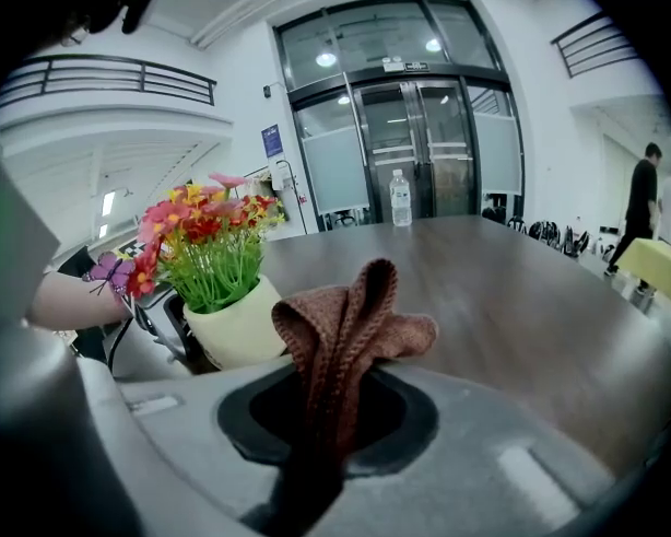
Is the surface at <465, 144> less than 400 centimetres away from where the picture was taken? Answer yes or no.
Yes.
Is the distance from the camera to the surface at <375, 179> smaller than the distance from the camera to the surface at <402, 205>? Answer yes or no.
No.
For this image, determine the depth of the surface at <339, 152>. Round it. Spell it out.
Two hundred seventeen centimetres.
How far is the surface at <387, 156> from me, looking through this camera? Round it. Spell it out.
Two hundred four centimetres.
